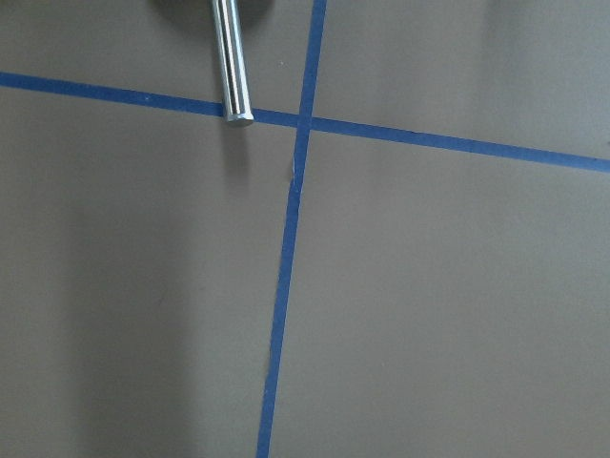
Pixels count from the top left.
### What's the distance to point (219, 336) from the camera position? No need to be exact.
0.35 m

### Distance of point (408, 218) from the lens? No need to be exact.
0.35 m

### Kindly provide the distance between point (179, 248) and point (444, 77). No need to be exact.
0.25 m

### What distance is there between point (433, 349) and point (64, 204)? No need to be exact.
0.31 m

